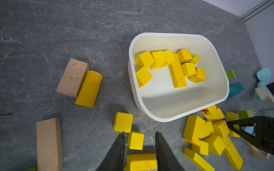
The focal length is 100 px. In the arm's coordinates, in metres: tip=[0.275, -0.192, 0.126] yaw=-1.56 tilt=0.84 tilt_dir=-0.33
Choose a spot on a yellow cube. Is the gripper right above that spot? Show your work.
Yellow cube: pixel (135, 139)
Spot straight below the gripper: (121, 129)
Error right in the picture ≈ 0.028 m
Error up in the picture ≈ -0.018 m
Picture right, in the arm's axes = (cos(yaw), sin(yaw)) = (cos(-1.56), sin(-1.56)) = (0.011, -1.000)
Picture up, in the arm's axes = (-sin(yaw), cos(yaw)) = (1.000, 0.011)
Move = error right · picture right + error up · picture up = 0.028 · (0.011, -1.000) + (-0.018) · (1.000, 0.011) = (-0.018, -0.028) m
Target = tip + move = (0.275, -0.192) + (-0.018, -0.028) = (0.257, -0.220) m
Length of the move = √((-0.018)² + (-0.028)²) = 0.033 m
Lined up (within 0.02 m)? 0.033 ≥ 0.02, so no
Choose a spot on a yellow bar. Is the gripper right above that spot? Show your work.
Yellow bar: pixel (141, 162)
Spot straight below the gripper: (121, 129)
Error right in the picture ≈ 0.037 m
Error up in the picture ≈ -0.050 m
Picture right, in the arm's axes = (cos(yaw), sin(yaw)) = (cos(-1.56), sin(-1.56)) = (0.011, -1.000)
Picture up, in the arm's axes = (-sin(yaw), cos(yaw)) = (1.000, 0.011)
Move = error right · picture right + error up · picture up = 0.037 · (0.011, -1.000) + (-0.050) · (1.000, 0.011) = (-0.050, -0.038) m
Target = tip + move = (0.275, -0.192) + (-0.050, -0.038) = (0.225, -0.230) m
Length of the move = √((-0.050)² + (-0.038)²) = 0.063 m
Lined up (within 0.02 m)? 0.063 ≥ 0.02, so no
